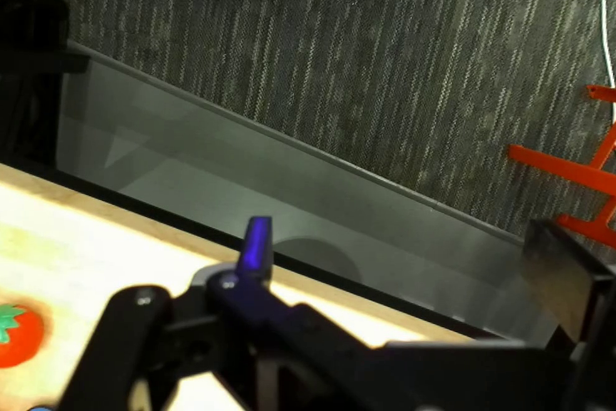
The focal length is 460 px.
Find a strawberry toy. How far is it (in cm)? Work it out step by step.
Position in the image: (7, 336)
Edges: (6, 304), (6, 368)
Span in pixels = 368 - 304 = 64 px
True span ≈ 4.9 cm
Depth = focal length × true span / span in pixels = 460 × 4.9 / 64 = 35.2 cm
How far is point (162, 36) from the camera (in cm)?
127.6
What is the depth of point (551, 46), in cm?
131.3
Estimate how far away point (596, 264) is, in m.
0.127
